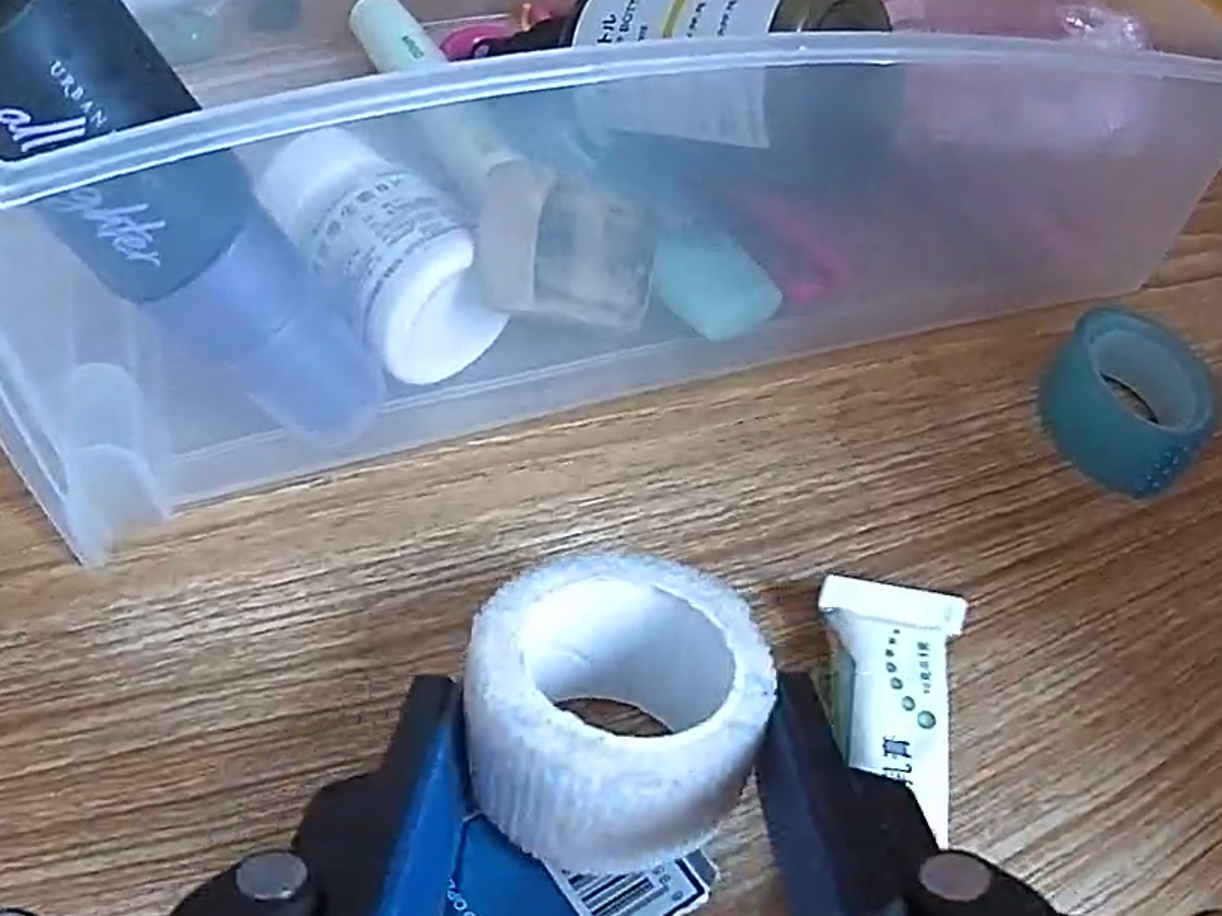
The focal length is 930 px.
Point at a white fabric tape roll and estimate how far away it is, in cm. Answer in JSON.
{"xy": [654, 635], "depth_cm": 12.4}
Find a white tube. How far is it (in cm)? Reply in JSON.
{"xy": [888, 695], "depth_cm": 12.9}
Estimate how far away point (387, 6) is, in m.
0.22
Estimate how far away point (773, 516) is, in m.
0.16
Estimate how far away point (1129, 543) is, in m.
0.17
